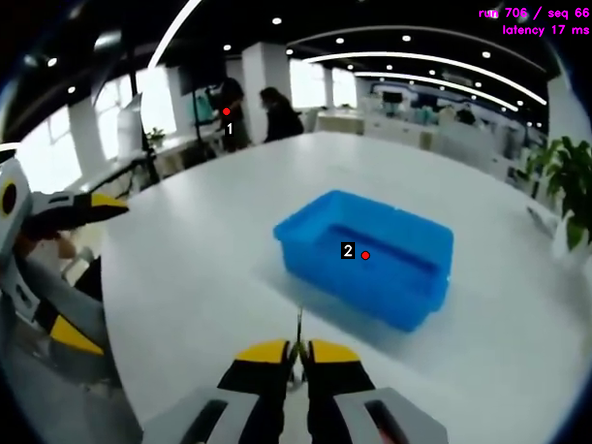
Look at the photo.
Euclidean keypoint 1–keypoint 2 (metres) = 2.43
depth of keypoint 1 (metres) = 2.05
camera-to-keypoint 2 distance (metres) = 0.24
